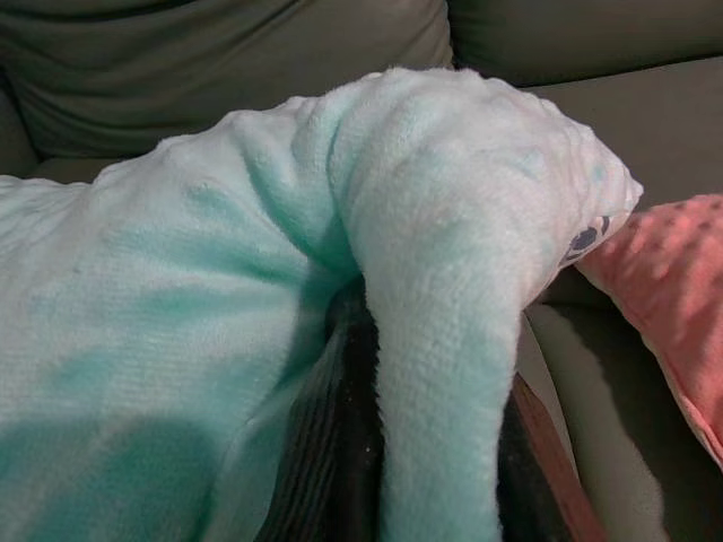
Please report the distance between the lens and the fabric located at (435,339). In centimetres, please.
It's about 5.8 centimetres away.
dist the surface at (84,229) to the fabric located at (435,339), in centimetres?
Estimated: 8.0 centimetres.
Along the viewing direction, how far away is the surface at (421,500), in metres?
About 0.056 metres from the camera.
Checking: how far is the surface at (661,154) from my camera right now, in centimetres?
It's roughly 38.4 centimetres from the lens.
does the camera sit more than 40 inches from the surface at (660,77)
no
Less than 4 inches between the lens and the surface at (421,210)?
yes
